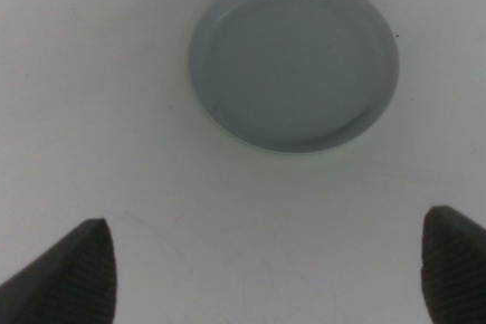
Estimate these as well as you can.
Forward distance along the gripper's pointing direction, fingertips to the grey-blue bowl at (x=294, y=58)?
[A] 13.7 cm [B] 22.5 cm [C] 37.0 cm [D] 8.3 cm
C
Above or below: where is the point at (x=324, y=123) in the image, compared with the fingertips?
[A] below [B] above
B
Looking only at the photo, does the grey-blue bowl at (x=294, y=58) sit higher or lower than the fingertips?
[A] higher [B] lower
A
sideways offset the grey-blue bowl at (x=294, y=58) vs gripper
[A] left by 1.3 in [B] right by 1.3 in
B
